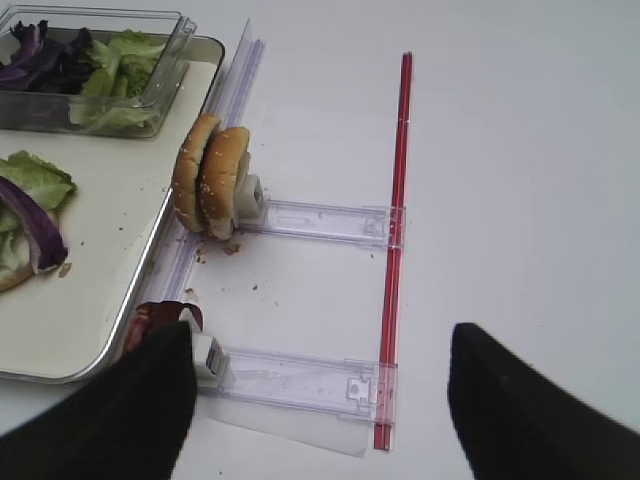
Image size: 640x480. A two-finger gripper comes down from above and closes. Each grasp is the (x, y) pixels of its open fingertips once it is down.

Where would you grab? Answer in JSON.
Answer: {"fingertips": [[172, 154], [272, 184]]}

